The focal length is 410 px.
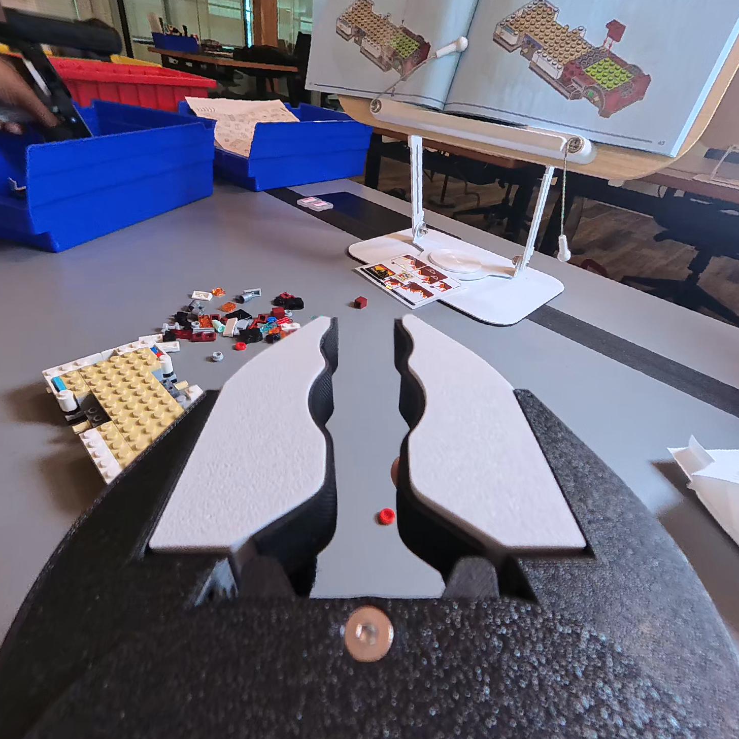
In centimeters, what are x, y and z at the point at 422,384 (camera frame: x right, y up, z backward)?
(1.2, -0.3, -9.7)

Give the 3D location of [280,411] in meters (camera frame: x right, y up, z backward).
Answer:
(-0.019, -0.008, -0.089)

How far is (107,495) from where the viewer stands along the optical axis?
0.072m

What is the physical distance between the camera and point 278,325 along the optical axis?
0.344m

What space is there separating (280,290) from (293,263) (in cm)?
6.4

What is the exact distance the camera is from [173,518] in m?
0.068

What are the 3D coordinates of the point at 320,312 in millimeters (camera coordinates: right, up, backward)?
(-45, 55, -374)

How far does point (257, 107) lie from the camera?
2.469ft

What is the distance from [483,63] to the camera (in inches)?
12.86

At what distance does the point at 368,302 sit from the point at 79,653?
0.363 metres

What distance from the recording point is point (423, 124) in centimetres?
36.8

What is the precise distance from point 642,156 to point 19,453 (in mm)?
455

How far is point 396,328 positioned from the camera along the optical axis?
0.398 ft

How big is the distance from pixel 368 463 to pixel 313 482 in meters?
0.175

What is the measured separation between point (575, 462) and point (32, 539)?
0.230 m

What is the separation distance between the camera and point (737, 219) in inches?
54.10

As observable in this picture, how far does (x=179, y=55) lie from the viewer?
9.594ft

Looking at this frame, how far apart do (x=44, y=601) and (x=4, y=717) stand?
0.043 ft
